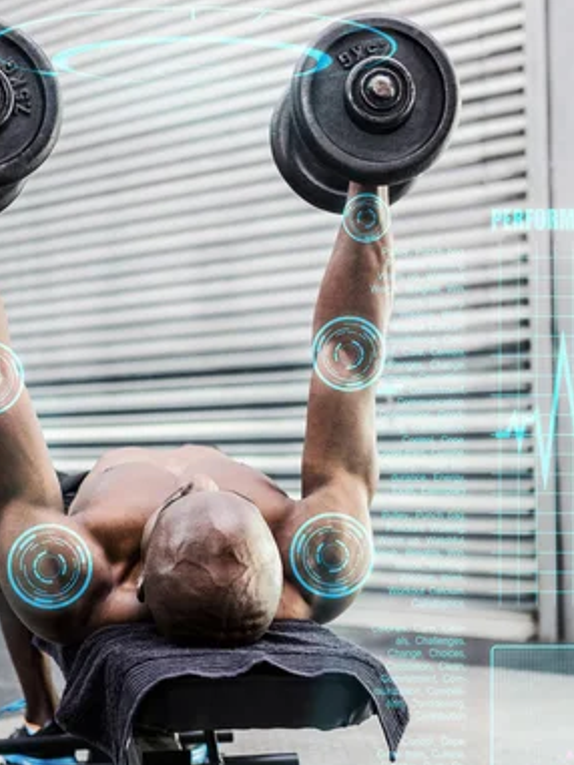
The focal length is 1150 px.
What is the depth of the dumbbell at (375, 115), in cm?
135.2
